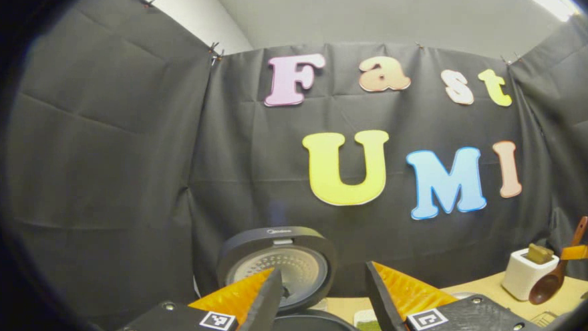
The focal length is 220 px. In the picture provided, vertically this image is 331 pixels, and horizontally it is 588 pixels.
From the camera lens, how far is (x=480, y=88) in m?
0.756

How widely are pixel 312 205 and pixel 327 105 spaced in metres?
0.505

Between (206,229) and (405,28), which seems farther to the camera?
(405,28)

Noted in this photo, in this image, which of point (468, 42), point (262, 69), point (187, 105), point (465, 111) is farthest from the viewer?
point (468, 42)

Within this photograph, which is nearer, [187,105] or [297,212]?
[297,212]

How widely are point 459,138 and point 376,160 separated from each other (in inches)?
16.89

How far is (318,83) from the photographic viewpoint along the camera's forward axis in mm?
966

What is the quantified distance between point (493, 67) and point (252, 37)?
9.769 ft

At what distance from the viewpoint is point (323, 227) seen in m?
0.794

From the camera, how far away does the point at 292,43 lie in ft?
8.619

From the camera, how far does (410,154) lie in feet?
2.567

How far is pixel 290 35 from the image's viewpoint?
2.457m

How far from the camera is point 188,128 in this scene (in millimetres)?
952

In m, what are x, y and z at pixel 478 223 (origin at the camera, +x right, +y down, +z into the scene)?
(0.777, 0.295, 0.628)

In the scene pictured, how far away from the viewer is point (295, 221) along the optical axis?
82.0 centimetres

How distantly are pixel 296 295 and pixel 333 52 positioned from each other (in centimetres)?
122.0

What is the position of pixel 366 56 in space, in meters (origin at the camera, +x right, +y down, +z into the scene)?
(0.371, -0.670, 0.961)

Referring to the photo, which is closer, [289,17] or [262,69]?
[262,69]

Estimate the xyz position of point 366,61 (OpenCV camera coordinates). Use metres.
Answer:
(0.363, -0.624, 0.948)

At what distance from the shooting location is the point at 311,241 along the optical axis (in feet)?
1.160

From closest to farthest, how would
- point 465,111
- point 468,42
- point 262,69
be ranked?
point 465,111 < point 262,69 < point 468,42

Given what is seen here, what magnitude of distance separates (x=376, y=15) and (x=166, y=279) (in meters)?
3.140

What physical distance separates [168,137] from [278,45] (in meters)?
2.672
